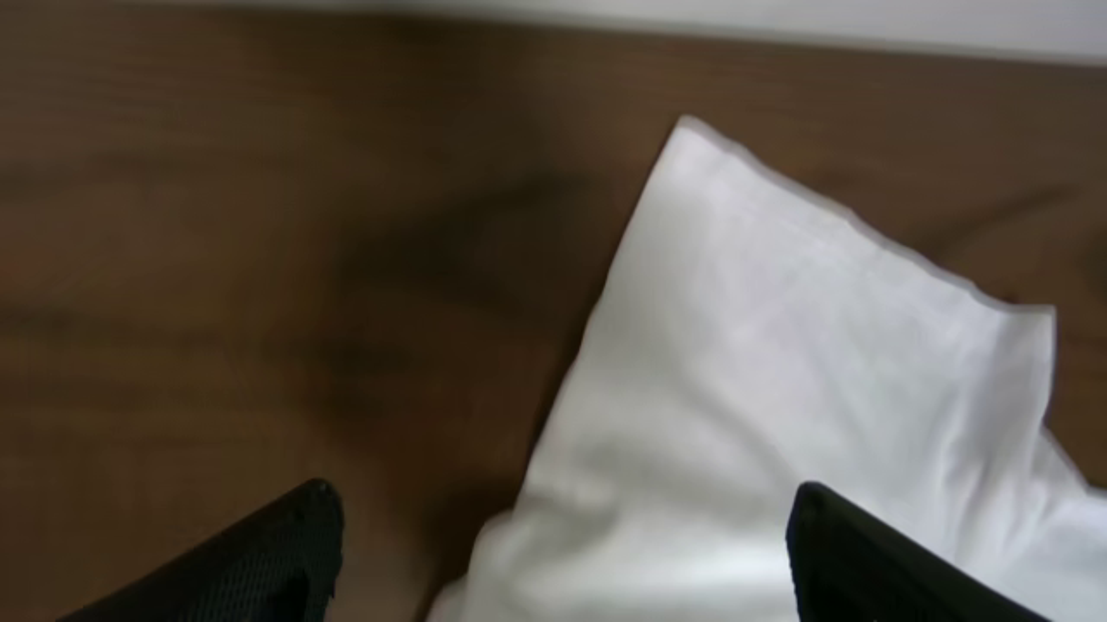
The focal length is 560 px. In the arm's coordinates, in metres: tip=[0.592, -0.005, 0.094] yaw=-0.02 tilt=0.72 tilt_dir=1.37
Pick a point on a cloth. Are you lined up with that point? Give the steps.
Cloth: pixel (793, 360)
Going straight down, the gripper lands at: (507, 483)
Error right in the image ≈ 0.108 m
Error up in the image ≈ 0.046 m
Image right, in the arm's axes = (cos(yaw), sin(yaw)) = (cos(-0.02), sin(-0.02)) = (1.000, -0.020)
Image up, in the arm's axes = (-sin(yaw), cos(yaw)) = (0.020, 1.000)
Move = error right × image right + error up × image up = 0.108 × (1.000, -0.020) + 0.046 × (0.020, 1.000) = (0.109, 0.044) m
Target = tip + move = (0.592, -0.005) + (0.109, 0.044) = (0.701, 0.039) m
Distance to move = √(0.109² + 0.044²) = 0.118 m
Lined up (within 0.02 m)? 0.118 ≥ 0.02, so no
